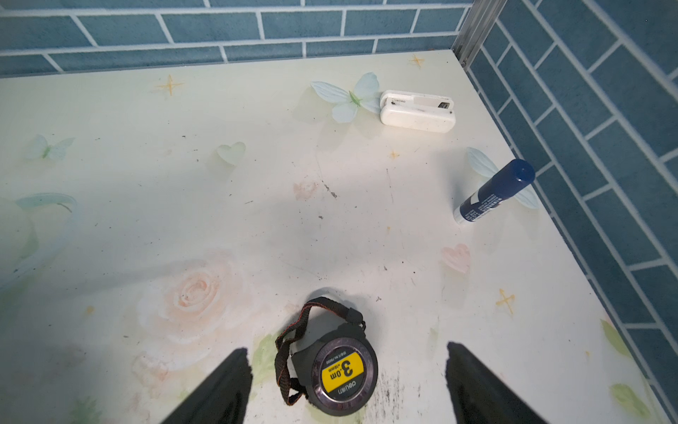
What depth does the camera see the surface at <318, 306> at? Answer in a sentence.
The camera sees the surface at <318, 306> at a depth of 22.9 centimetres.
Tell me how far into the scene the surface at <202, 113> sits, measured from the camera. Answer in a sentence.
The z-distance from the camera to the surface at <202, 113> is 32.0 centimetres.
Please report the distance between the lens and the surface at <454, 364>. Tell me briefly.
The surface at <454, 364> is at a depth of 8.6 centimetres.
Can you tell how far the surface at <613, 346> is from the camera? Answer in a sentence.
The z-distance from the camera to the surface at <613, 346> is 26.6 centimetres.
Distance from the surface at <327, 122> to the surface at <202, 113>? Answer in a sentence.
In the real scene, the surface at <202, 113> and the surface at <327, 122> are separated by 16.8 centimetres, point to point.
What's the distance from my viewpoint to the surface at <327, 122>? Answer in a sentence.
From where the picture was taken, the surface at <327, 122> is about 33.9 centimetres away.
